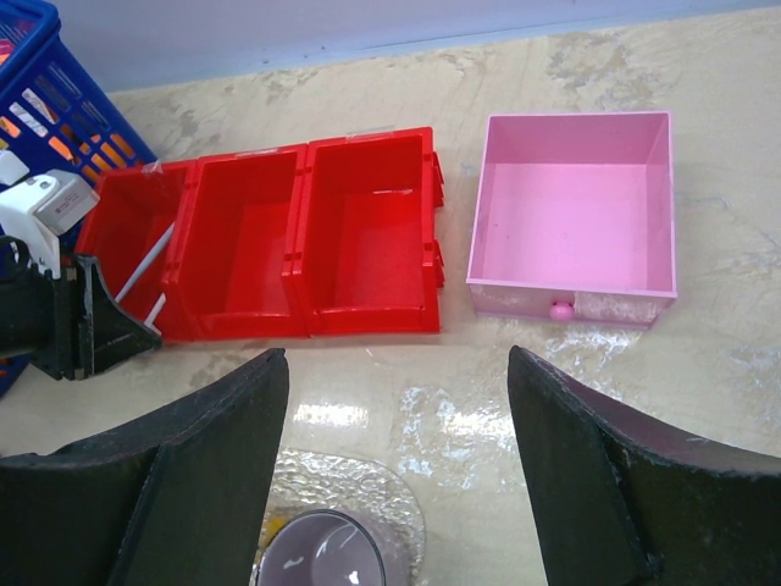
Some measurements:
[INFO] width of the red three-compartment bin seen at (299, 238) in scene: 179 millimetres
[INFO] measured distance the red three-compartment bin seen at (299, 238) to the purple cup seen at (323, 548): 248 millimetres
[INFO] nearer item, the red three-compartment bin seen at (299, 238) vs the purple cup seen at (323, 548): The purple cup
